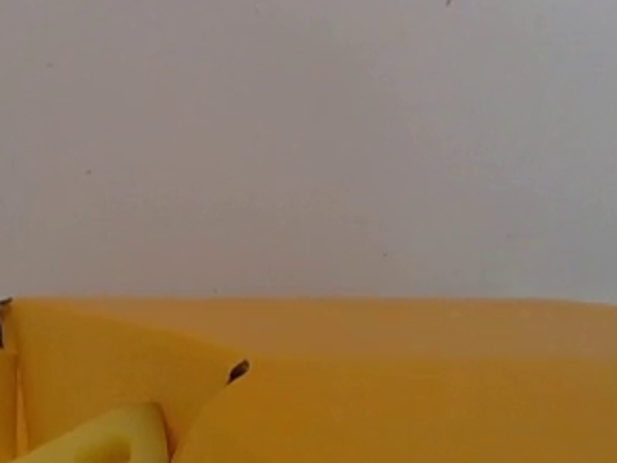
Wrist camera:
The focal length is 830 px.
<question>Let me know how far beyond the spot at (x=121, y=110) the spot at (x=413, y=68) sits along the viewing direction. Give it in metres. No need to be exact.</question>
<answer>0.06</answer>
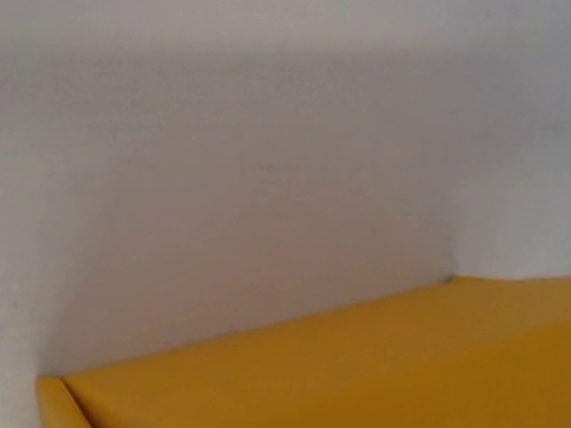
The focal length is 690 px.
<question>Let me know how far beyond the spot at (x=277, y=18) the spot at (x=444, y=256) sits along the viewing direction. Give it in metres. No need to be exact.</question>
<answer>0.04</answer>
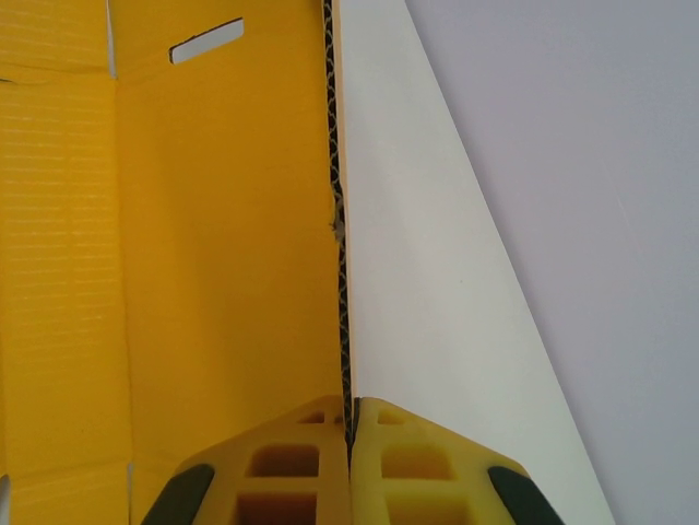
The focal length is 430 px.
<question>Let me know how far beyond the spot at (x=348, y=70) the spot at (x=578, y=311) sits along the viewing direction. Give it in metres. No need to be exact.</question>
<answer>0.06</answer>
